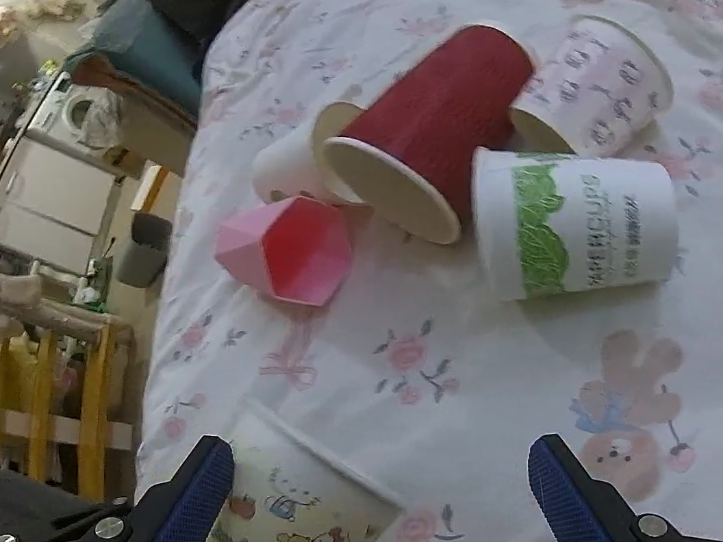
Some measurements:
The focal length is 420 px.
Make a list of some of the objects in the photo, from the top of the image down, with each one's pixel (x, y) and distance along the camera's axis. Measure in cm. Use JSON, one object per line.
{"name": "white paper cup", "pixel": [603, 85], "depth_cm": 15.0}
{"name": "washing machine", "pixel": [56, 123], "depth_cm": 183.1}
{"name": "dark red paper cup", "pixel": [408, 157], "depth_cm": 17.7}
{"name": "white paper cup", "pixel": [294, 163], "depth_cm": 24.6}
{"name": "white cabinet", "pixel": [40, 178], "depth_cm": 177.6}
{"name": "white paper cup", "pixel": [546, 224], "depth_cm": 14.8}
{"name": "gray trash bin", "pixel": [144, 257], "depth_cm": 137.3}

